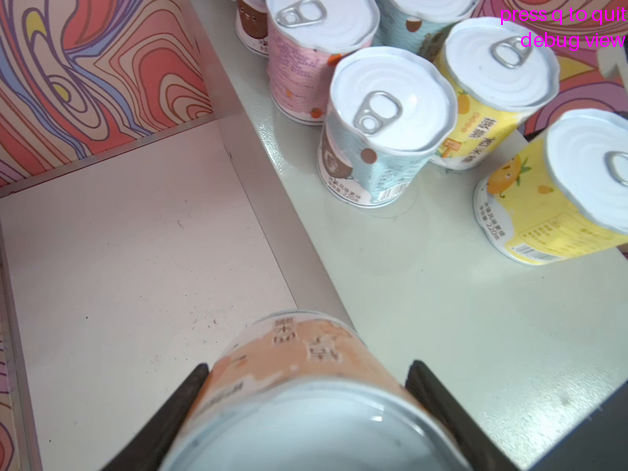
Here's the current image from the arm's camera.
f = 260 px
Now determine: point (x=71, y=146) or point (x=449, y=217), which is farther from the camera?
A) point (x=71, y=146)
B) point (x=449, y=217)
A
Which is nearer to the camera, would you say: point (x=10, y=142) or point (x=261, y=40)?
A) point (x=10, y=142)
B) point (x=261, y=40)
B
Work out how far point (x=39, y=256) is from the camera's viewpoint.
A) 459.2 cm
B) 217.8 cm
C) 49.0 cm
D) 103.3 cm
C
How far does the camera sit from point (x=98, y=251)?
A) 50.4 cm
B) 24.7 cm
A
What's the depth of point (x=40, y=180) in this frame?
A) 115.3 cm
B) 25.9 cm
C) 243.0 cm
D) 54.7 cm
D
